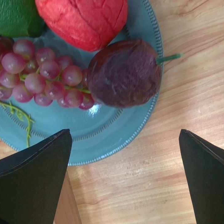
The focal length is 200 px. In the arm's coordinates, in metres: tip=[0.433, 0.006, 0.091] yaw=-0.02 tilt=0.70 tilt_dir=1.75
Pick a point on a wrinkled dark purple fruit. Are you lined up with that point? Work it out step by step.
Wrinkled dark purple fruit: pixel (125, 72)
Going straight down, the gripper lands at: (133, 118)
Offset right in the picture ≈ 0.001 m
Offset up in the picture ≈ 0.046 m
Picture right, in the arm's axes = (cos(yaw), sin(yaw)) = (cos(-0.02), sin(-0.02)) = (1.000, -0.020)
Picture up, in the arm's axes = (-sin(yaw), cos(yaw)) = (0.020, 1.000)
Move = offset right × picture right + offset up × picture up = 0.001 × (1.000, -0.020) + 0.046 × (0.020, 1.000) = (0.002, 0.046) m
Goal = tip + move = (0.433, 0.006) + (0.002, 0.046) = (0.435, 0.052) m
Length of the move = √(0.002² + 0.046²) = 0.046 m
Lined up (within 0.02 m)? 0.046 ≥ 0.02, so no
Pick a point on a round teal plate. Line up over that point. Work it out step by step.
Round teal plate: pixel (54, 119)
Going straight down, the gripper lands at: (133, 118)
Offset right in the picture ≈ -0.092 m
Offset up in the picture ≈ -0.006 m
Picture right, in the arm's axes = (cos(yaw), sin(yaw)) = (cos(-0.02), sin(-0.02)) = (1.000, -0.020)
Picture up, in the arm's axes = (-sin(yaw), cos(yaw)) = (0.020, 1.000)
Move = offset right × picture right + offset up × picture up = -0.092 × (1.000, -0.020) + (-0.006) × (0.020, 1.000) = (-0.092, -0.004) m
Goal = tip + move = (0.433, 0.006) + (-0.092, -0.004) = (0.341, 0.002) m
Length of the move = √((-0.092)² + (-0.004)²) = 0.092 m
Lined up already (within 0.02 m)? 0.092 ≥ 0.02, so no
